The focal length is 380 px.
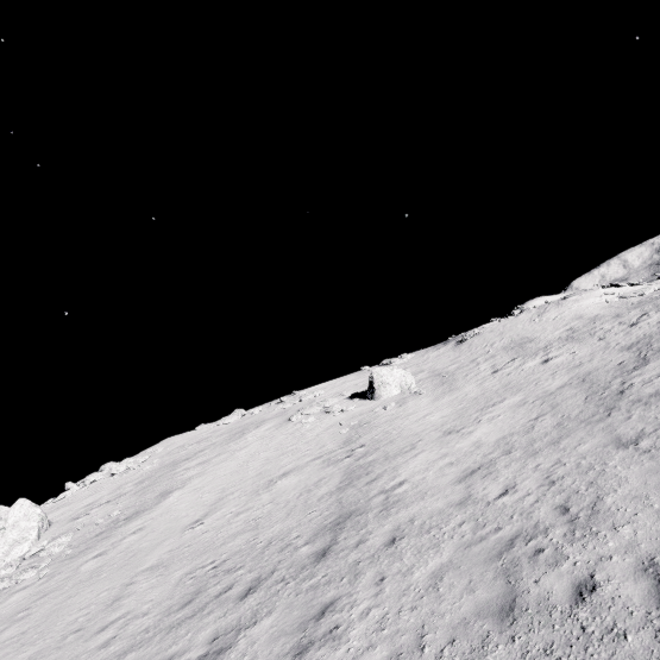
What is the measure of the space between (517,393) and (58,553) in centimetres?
2360

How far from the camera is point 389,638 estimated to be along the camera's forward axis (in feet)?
22.0

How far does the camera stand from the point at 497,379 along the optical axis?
21.1m

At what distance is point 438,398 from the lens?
2207 cm

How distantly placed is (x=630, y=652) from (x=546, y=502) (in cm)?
399

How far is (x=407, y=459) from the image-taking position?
15.0m

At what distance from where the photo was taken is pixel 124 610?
12.5m

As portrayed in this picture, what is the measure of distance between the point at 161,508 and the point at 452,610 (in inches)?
728

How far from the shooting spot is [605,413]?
11317 mm

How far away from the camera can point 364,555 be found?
964 centimetres

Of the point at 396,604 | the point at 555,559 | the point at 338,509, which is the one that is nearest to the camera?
the point at 555,559

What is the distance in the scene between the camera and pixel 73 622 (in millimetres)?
13032

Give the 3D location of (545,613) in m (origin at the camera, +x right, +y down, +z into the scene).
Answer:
(3.17, 4.15, 5.59)

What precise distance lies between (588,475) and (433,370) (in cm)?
2242

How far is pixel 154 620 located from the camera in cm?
1124

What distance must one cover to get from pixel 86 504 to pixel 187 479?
8.35 metres

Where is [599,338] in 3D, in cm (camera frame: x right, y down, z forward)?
(1545, 51, 2093)

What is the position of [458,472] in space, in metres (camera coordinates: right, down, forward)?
(4.09, 4.52, 12.01)

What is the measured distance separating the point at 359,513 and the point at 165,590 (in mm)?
6553

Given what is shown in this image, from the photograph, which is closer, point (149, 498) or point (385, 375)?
point (149, 498)

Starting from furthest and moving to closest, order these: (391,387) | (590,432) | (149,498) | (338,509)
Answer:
(391,387) > (149,498) > (338,509) > (590,432)

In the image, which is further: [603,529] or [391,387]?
[391,387]

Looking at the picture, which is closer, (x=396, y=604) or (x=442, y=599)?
(x=442, y=599)
